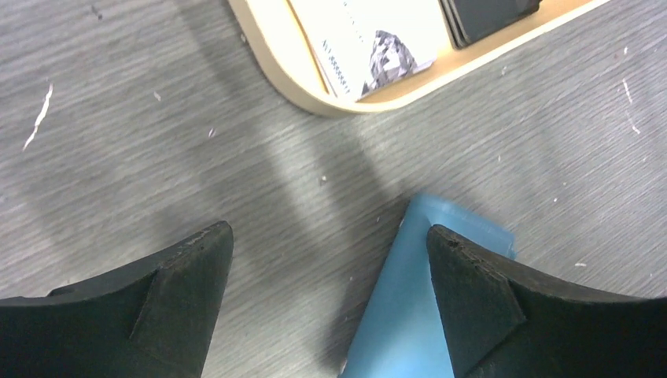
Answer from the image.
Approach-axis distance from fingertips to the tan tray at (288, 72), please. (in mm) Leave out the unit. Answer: 16
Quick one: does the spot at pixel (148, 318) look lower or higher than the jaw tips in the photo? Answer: lower
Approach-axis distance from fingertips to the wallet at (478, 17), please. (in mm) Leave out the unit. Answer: 92
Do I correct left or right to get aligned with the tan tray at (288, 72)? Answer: left
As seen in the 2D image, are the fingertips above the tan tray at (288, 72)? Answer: no
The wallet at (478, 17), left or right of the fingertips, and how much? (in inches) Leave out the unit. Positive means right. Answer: +3.0
